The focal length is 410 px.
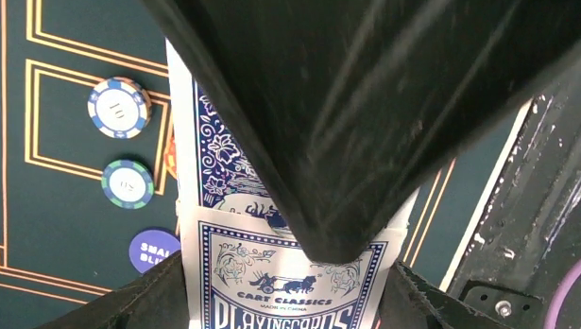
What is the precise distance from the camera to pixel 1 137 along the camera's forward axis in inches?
12.47

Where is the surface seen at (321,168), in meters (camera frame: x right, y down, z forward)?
(0.006, 0.001, 0.073)

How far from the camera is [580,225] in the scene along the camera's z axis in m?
0.315

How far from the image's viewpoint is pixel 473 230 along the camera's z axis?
0.325 m

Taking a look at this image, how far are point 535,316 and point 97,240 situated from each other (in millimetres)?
383

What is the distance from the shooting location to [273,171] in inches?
2.83

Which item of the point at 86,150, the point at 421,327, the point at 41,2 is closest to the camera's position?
the point at 421,327

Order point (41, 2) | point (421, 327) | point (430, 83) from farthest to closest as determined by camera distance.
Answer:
1. point (41, 2)
2. point (421, 327)
3. point (430, 83)

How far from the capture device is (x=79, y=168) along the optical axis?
0.322 metres

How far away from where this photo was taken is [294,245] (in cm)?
11.3

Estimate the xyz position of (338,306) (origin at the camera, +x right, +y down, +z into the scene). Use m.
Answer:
(0.016, 0.046, 0.128)

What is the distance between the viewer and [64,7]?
0.287 meters

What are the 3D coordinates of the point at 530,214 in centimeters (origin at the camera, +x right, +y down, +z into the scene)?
(19.5, 4.0, 31.7)

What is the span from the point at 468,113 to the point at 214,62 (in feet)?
0.132

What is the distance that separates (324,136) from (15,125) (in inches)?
12.78

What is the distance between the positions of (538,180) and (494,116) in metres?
0.295

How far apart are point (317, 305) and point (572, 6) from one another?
0.104 metres

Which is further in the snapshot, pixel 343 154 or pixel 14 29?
pixel 14 29

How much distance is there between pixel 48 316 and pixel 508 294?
0.409 meters

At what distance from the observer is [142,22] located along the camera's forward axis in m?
0.288

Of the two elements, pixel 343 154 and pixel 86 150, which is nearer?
pixel 343 154

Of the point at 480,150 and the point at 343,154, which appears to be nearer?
the point at 343,154

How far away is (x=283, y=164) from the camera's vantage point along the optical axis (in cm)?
7.1
